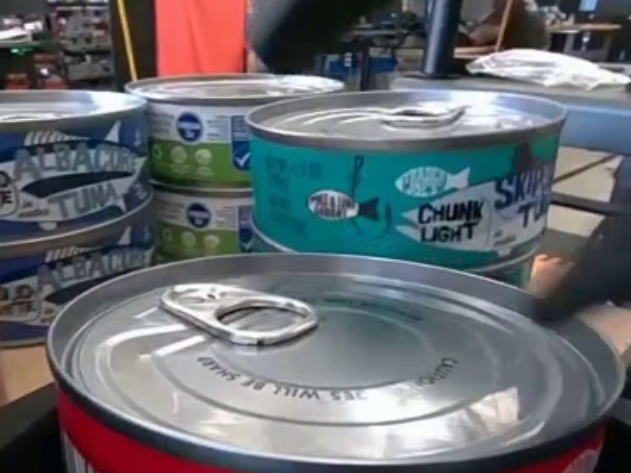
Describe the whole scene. Several cans of fish stand close together, with the silver top of one filling the foreground and others with blue, teal and green-and-white labels behind it. Dark, blurry shapes intrude at the edges of the view. The background is a cluttered indoor space with shelves, equipment and a bright red panel.
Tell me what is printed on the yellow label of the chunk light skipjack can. That can's label is teal rather than yellow, and it reads "Chunk Light" and "Skipjack Tuna", with the last words partly cut off by the can's curve.
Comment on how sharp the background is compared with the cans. The background is softer and blurrier than the cans, whose label text can mostly be read.
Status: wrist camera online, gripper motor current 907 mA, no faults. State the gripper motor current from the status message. The gripper motor current is 907 mA.
